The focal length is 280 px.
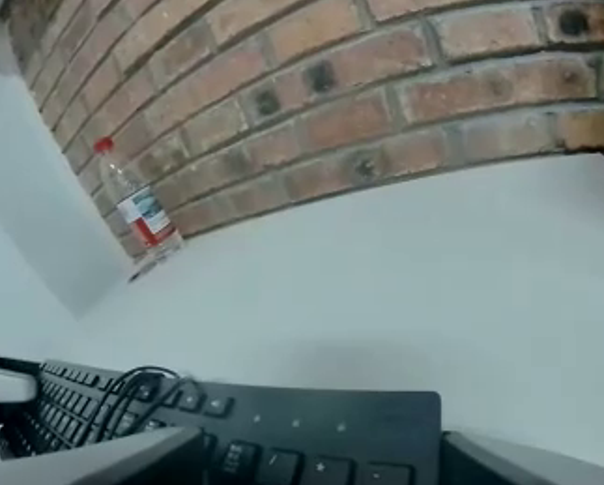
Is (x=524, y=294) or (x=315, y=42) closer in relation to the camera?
(x=524, y=294)

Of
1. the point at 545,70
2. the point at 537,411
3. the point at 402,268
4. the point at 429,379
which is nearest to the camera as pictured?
the point at 537,411

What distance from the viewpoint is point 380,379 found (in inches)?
4.94

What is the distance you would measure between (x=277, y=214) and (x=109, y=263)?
1.537 feet

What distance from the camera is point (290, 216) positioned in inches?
15.55

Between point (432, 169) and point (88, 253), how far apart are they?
70.0cm

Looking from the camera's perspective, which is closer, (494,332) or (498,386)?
(498,386)

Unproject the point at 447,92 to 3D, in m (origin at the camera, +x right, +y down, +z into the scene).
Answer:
(0.156, -0.171, 0.283)

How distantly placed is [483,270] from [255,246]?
0.853ft

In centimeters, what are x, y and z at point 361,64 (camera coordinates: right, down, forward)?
(6.4, -20.3, 30.3)

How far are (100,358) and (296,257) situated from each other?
26.1 cm

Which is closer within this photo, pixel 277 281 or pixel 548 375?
pixel 548 375

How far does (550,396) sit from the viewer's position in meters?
0.080

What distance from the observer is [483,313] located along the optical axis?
0.433ft

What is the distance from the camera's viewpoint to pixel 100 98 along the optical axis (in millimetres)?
441

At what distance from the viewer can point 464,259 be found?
176mm

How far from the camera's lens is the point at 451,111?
292 millimetres

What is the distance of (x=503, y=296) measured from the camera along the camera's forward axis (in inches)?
5.31

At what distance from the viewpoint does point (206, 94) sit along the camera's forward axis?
0.383 m

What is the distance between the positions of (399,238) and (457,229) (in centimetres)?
4.8

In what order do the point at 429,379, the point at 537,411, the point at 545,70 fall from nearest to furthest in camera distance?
the point at 537,411, the point at 429,379, the point at 545,70

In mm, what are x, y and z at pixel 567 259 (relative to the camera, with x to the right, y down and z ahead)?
(163, 3, 135)

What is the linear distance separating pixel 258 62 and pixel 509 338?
0.385 meters
